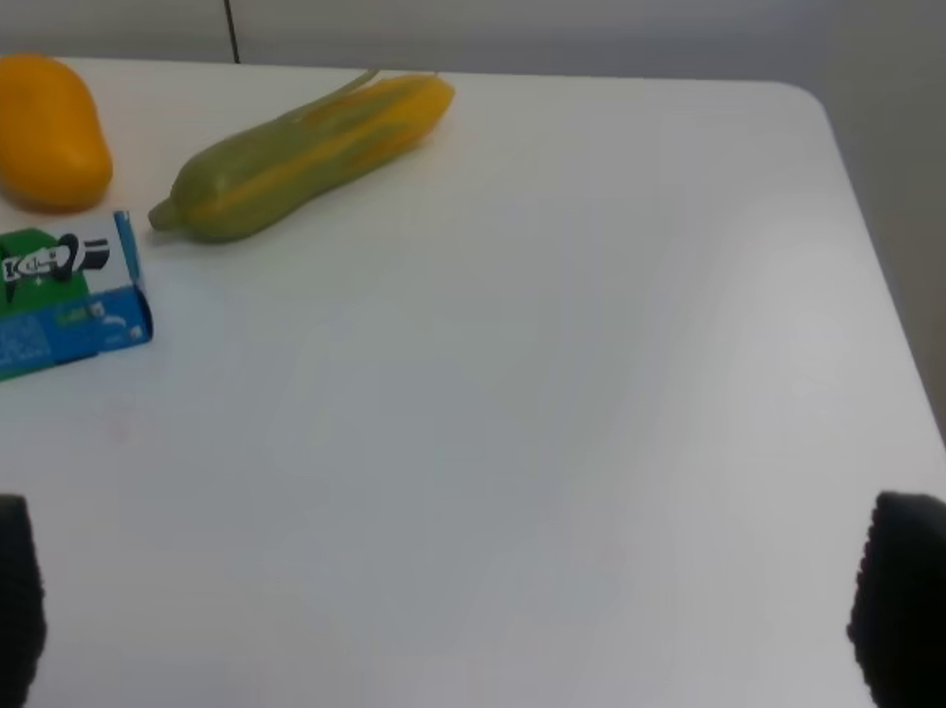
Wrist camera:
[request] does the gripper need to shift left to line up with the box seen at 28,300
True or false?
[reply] True.
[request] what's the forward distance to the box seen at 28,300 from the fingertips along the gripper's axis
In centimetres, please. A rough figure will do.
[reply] Approximately 34 cm.
